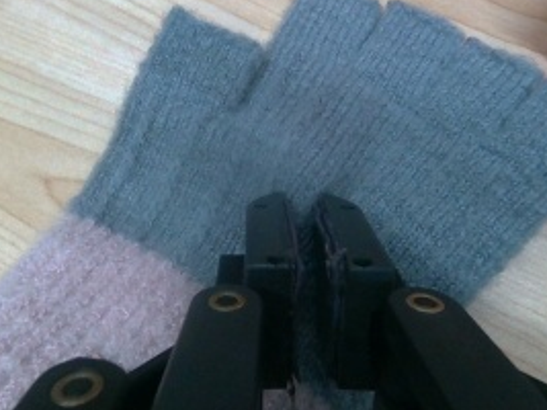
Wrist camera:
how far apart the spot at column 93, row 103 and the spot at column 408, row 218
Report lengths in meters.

Roughly 0.092 meters.

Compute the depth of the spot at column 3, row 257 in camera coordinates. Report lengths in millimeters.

Roughly 113 millimeters.

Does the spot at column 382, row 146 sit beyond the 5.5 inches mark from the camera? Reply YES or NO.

NO.

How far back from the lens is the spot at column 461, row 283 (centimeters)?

Roughly 9.7 centimeters.

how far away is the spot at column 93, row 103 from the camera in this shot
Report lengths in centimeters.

Roughly 12.7 centimeters.

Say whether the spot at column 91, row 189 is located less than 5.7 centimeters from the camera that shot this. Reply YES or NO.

NO.

